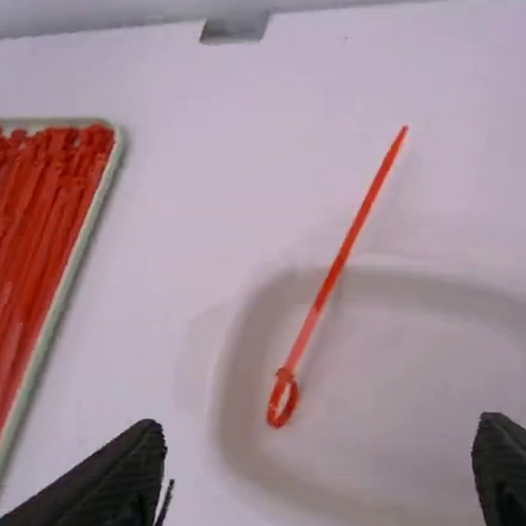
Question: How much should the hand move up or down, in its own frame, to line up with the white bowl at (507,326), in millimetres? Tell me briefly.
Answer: Go 69 millimeters down.

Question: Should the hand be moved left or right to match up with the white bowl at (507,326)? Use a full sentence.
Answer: Relative to the end effector, the white bowl at (507,326) falls on the right.

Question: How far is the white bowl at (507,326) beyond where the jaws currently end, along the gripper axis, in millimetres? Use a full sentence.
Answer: Along the tool axis, the white bowl at (507,326) sits beyond the tool tip by 152 millimeters.

